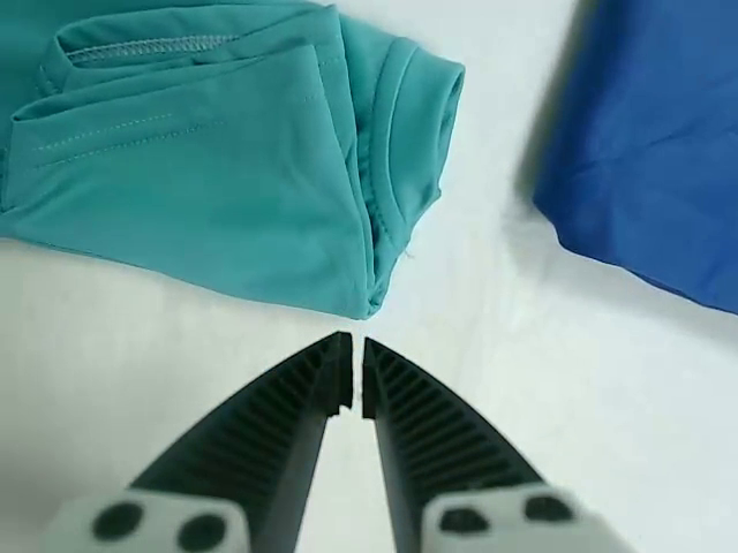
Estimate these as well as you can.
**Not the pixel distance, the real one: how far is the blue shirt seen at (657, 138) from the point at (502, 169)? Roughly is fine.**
6 centimetres

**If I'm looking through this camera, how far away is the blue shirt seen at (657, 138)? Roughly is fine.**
19 centimetres

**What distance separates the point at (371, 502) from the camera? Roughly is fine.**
23 centimetres

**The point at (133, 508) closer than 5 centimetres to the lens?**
No

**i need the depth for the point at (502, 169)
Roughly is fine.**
21 centimetres

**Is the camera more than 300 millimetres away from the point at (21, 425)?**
No

